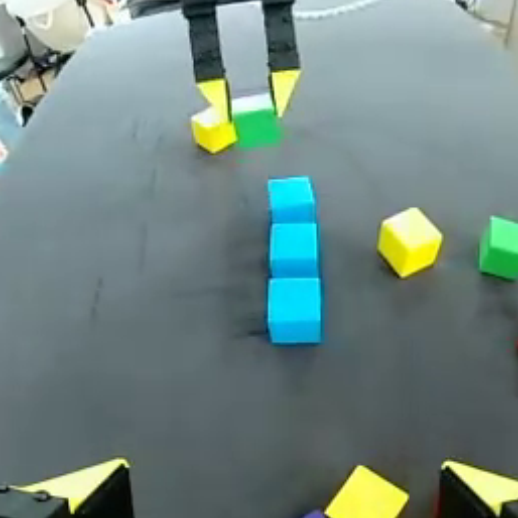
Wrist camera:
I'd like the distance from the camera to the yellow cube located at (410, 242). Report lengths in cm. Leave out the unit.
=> 26.2
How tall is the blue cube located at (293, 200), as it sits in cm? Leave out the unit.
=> 2.9
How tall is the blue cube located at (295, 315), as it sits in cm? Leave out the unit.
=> 2.9
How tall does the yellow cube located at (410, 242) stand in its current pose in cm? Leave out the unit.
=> 3.0
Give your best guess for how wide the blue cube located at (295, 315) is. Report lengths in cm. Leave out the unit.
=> 3.0
